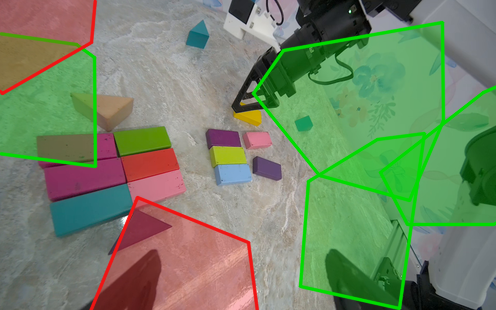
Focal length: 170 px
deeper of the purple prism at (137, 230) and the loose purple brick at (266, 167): The loose purple brick.
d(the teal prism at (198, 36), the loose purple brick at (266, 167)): 272 mm.
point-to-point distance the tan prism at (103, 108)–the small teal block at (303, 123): 414 mm.
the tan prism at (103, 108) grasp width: 34 mm.
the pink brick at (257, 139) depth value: 337 mm.
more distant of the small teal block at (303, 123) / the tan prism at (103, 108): The small teal block.
